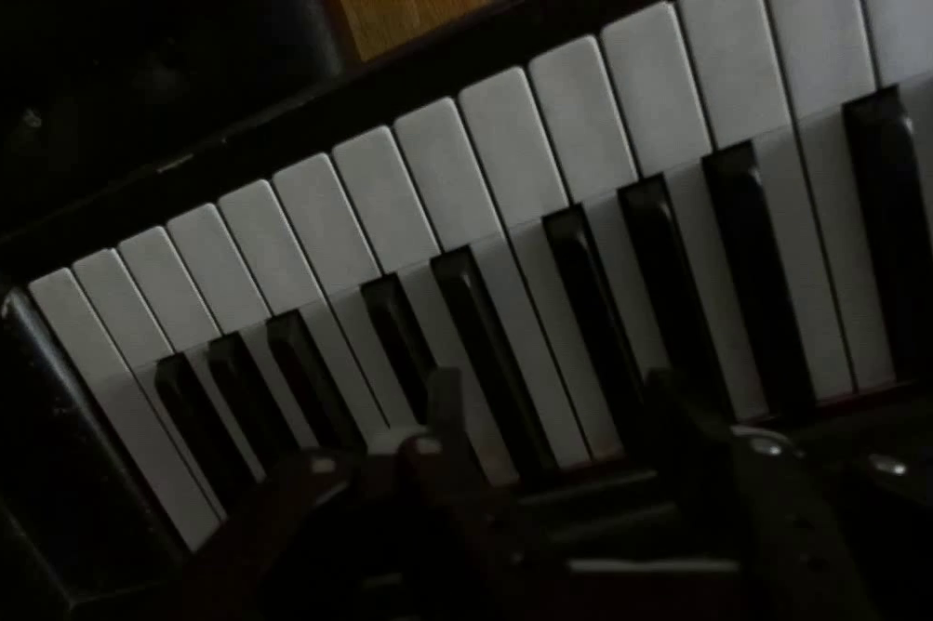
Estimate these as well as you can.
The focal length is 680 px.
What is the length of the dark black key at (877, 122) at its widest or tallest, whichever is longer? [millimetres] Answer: 96 mm
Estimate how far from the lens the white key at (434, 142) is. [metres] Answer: 0.230 m
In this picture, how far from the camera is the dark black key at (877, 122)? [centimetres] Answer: 19.9 cm
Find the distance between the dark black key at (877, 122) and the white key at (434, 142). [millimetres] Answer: 132 mm
